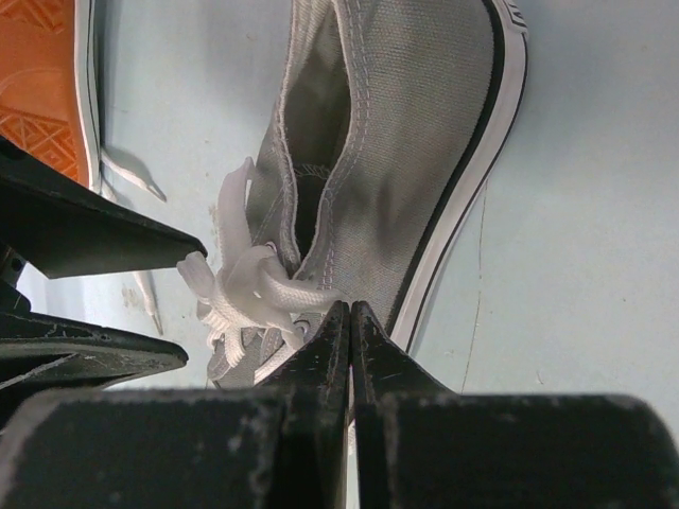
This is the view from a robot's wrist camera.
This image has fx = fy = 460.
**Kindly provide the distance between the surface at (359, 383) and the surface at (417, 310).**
The distance of the surface at (359, 383) from the surface at (417, 310) is about 100mm.

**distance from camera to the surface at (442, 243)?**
In this image, the depth of the surface at (442, 243) is roughly 164mm.

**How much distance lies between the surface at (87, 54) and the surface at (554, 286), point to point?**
The straight-line distance between the surface at (87, 54) and the surface at (554, 286) is 308mm.

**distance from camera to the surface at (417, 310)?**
From the viewpoint of this photo, the surface at (417, 310) is 179mm away.

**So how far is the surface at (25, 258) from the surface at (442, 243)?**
The actual distance between the surface at (25, 258) and the surface at (442, 243) is close to 177mm.

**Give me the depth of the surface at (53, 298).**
The distance from the camera to the surface at (53, 298) comes out to 492mm.

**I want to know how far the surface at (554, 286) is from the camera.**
The surface at (554, 286) lies at roughly 157mm from the camera.

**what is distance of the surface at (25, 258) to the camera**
Relative to the camera, the surface at (25, 258) sits at a depth of 200mm.

